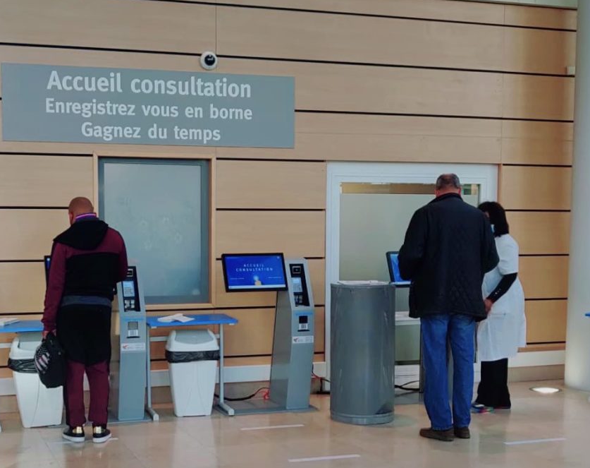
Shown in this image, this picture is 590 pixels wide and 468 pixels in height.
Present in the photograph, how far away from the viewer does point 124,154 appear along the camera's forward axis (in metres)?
6.53

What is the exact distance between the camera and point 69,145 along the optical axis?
21.0 feet

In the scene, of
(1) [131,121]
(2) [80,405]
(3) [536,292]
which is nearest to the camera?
(2) [80,405]

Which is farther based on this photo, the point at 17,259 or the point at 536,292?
the point at 536,292

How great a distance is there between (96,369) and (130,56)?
2444mm

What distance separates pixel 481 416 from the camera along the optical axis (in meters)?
6.25

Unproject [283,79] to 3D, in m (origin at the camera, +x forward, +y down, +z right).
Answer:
(6.91, -1.22, -0.10)

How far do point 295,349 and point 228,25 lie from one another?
8.35ft

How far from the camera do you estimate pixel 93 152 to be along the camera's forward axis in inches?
254

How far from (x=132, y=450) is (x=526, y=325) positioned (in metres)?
3.89

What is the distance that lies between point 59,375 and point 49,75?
232cm

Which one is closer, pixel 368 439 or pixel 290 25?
pixel 368 439

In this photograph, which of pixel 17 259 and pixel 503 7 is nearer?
pixel 17 259

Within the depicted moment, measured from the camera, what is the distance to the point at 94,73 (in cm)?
643

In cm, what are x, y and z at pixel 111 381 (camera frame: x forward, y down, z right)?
(619, 106, -132)

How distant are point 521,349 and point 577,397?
0.76m

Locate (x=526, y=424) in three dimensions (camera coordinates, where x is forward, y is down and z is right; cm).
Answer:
(600, 131, 160)

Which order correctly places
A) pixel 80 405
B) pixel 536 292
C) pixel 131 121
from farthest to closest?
pixel 536 292, pixel 131 121, pixel 80 405

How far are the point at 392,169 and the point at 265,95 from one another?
4.14ft

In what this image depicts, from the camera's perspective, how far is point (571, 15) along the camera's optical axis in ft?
25.5

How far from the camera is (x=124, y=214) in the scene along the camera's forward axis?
21.8ft

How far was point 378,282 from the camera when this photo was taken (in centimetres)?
617

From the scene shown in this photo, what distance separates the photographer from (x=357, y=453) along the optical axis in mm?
5177
